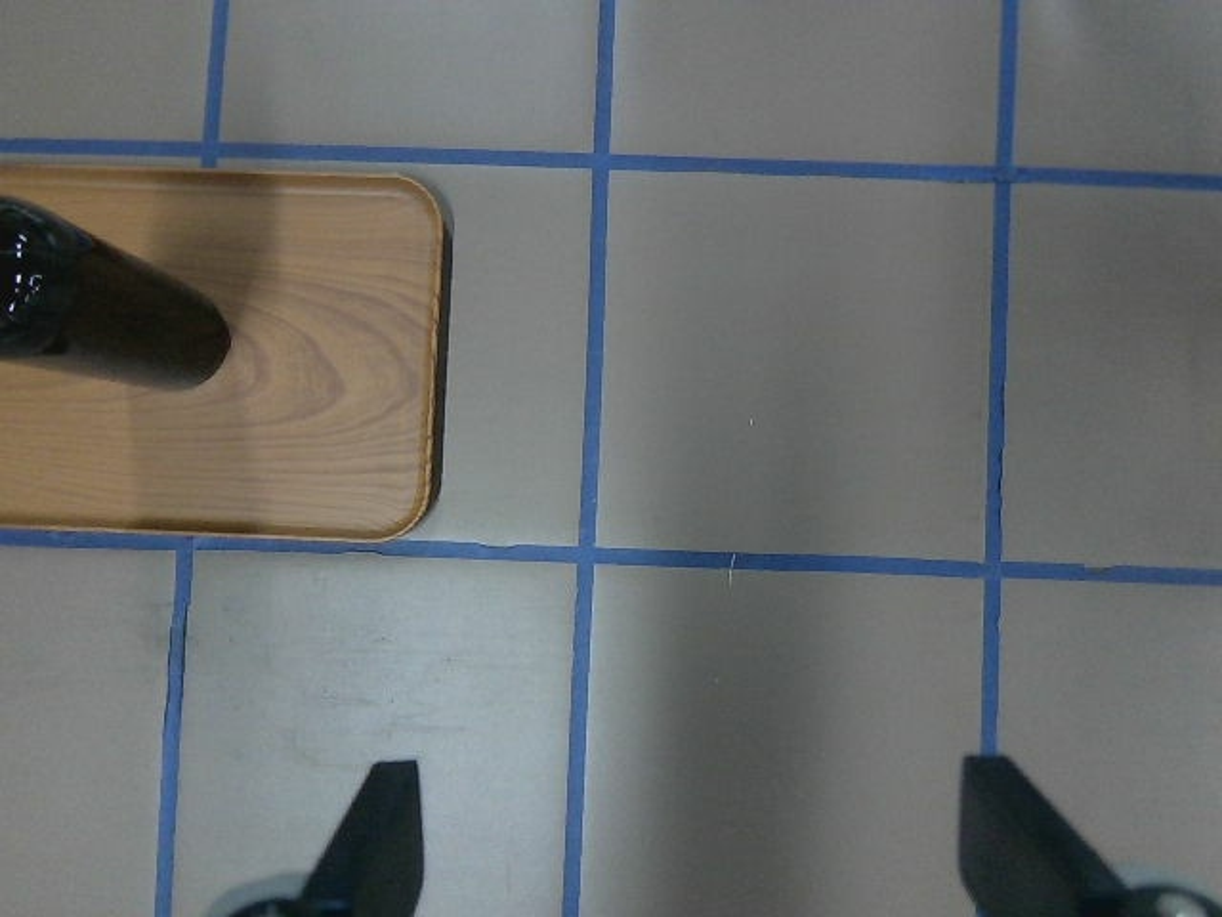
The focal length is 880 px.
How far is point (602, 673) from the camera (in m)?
0.523
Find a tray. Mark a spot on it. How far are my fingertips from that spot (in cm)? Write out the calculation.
Where the fingertips would meet: at (684, 778), depth ≈ 16.0 cm
Tray: at (306, 440), depth ≈ 53.3 cm
Ahead = object depth - fingertip depth = 53.3 - 16.0 = 37.3 cm
Right of the fingertips ≈ -20.1 cm
Down from the fingertips ≈ -6.8 cm
Straight-line distance = √(ahead² + right² + down²) = √(37.3² + (-20.1)² + (-6.8)²) = 42.9 cm
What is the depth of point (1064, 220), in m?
0.532
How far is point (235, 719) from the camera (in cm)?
52.5
